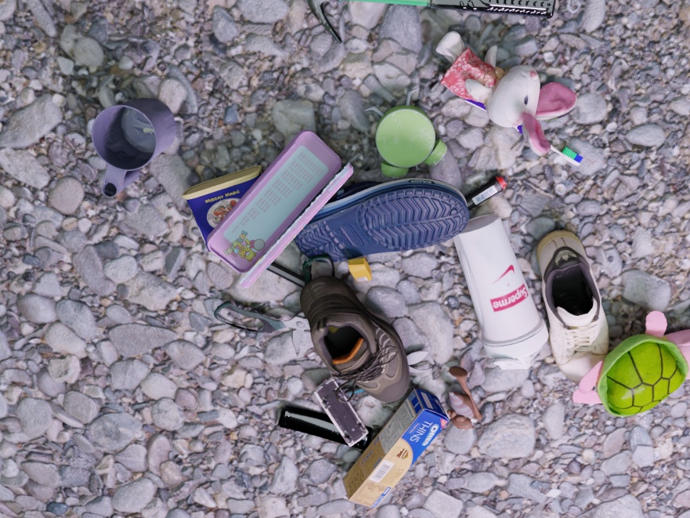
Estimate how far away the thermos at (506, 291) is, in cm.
102.4
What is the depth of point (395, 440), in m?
1.10
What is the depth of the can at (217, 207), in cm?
101.1
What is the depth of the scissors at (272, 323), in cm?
105.7
